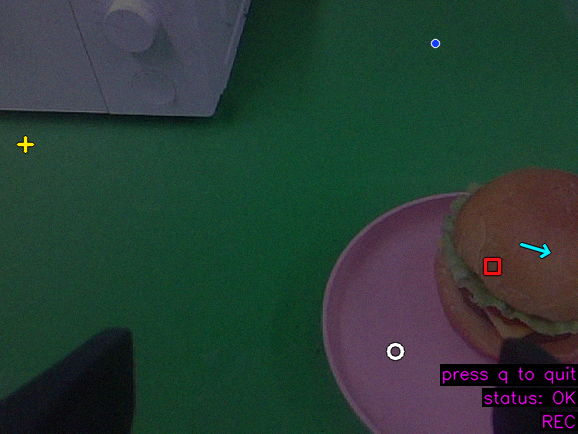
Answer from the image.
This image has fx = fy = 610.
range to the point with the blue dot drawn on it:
0.602 meters
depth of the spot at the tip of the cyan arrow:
0.316 meters
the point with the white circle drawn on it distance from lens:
0.389 meters
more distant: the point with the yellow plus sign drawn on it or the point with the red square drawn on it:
The point with the yellow plus sign drawn on it
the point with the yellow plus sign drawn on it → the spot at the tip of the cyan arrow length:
0.431 meters
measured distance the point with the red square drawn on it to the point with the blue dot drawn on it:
0.336 meters
